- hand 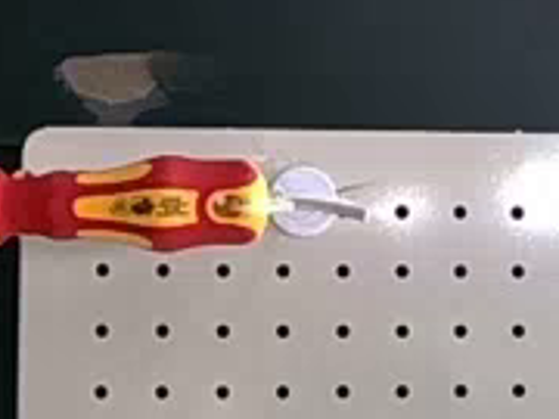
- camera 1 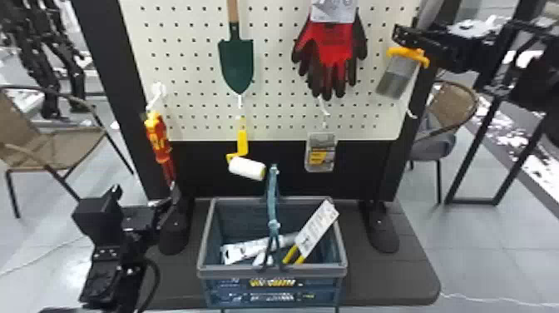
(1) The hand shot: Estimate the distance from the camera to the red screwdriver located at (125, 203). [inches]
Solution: about 8.9 inches
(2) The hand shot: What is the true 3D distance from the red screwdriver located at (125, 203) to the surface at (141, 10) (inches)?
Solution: about 6.7 inches
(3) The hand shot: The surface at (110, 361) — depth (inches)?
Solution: about 12.8 inches
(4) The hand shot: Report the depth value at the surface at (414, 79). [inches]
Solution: about 14.4 inches
